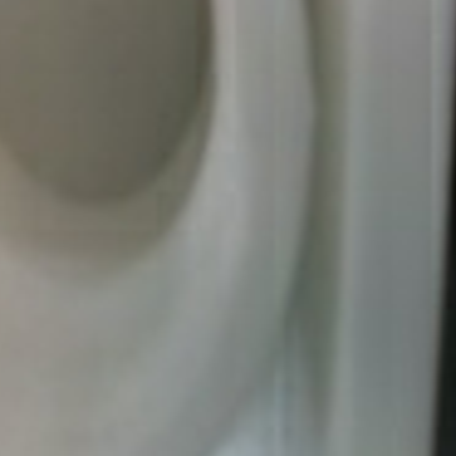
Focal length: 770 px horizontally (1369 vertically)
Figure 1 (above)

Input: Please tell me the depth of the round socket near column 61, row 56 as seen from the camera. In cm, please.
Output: ~8.1 cm.
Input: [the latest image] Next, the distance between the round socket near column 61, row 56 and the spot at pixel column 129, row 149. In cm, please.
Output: ~0.9 cm.
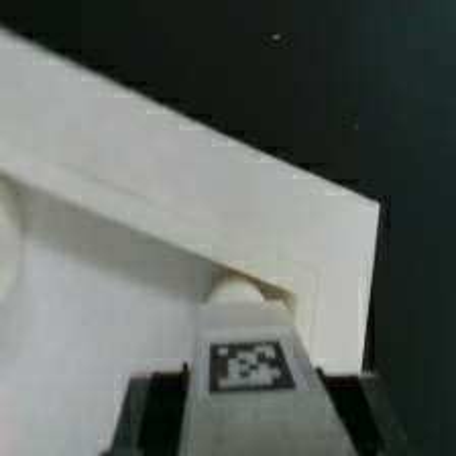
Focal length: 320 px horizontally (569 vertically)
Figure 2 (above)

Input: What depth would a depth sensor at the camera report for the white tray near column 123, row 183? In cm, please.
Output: ~11.9 cm.
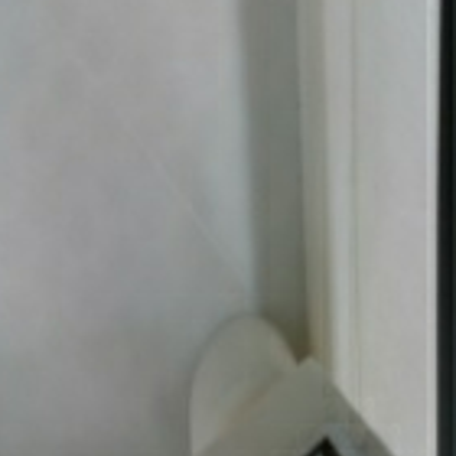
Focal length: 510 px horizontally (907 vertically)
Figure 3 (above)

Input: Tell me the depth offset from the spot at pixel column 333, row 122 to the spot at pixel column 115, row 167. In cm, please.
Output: ~2.1 cm.
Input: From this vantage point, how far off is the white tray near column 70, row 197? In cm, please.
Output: ~13.5 cm.
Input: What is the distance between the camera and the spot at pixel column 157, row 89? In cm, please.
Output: ~13.4 cm.
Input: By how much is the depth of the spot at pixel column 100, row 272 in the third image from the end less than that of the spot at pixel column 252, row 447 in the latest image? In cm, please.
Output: 2.3 cm.
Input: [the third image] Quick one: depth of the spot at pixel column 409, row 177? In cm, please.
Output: ~11.8 cm.
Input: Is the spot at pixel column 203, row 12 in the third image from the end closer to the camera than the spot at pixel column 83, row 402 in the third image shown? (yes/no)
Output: Yes.
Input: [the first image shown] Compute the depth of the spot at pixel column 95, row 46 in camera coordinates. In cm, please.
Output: ~8.1 cm.
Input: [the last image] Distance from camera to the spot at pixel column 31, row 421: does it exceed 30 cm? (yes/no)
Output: No.
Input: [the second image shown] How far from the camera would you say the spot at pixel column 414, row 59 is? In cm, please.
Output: ~15.3 cm.
